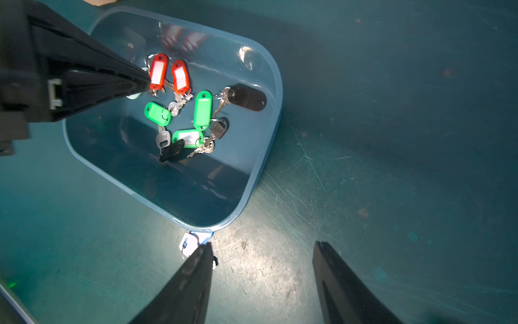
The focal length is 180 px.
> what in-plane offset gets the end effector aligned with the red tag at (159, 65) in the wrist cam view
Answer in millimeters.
Left 140 mm, up 81 mm
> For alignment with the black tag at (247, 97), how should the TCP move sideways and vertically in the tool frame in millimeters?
Left 19 mm, up 50 mm
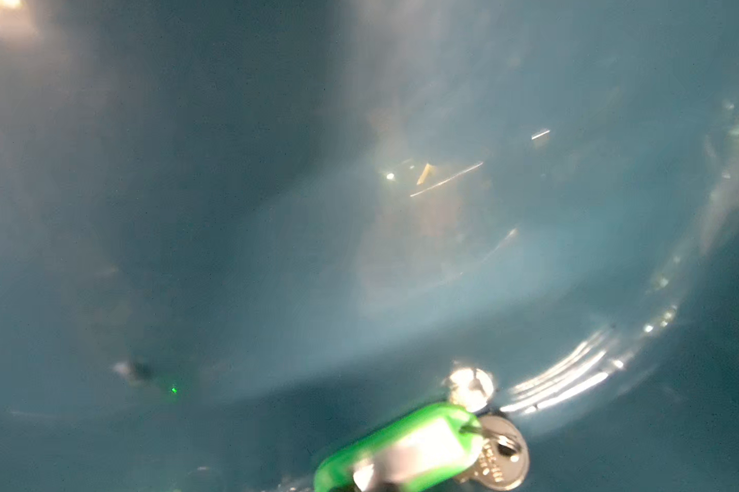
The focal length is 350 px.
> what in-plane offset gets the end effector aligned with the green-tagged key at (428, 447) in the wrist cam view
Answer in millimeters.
Right 16 mm, up 7 mm
